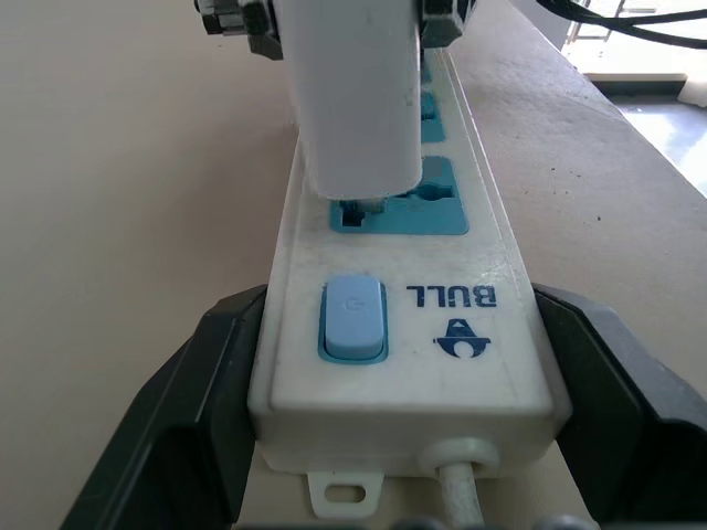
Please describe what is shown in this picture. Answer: A white power strip with blue sockets and a blue switch lies on a pale surface between two black gripper fingers, with a white plug-like object positioned over its sockets.
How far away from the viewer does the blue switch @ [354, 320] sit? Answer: I'd say 8.3 centimeters.
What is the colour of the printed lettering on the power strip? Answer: The printed lettering is dark blue.
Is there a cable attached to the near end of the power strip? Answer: Yes, there is.
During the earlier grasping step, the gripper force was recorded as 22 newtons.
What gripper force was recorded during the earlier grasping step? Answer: The recorded gripper force was 22 newtons.
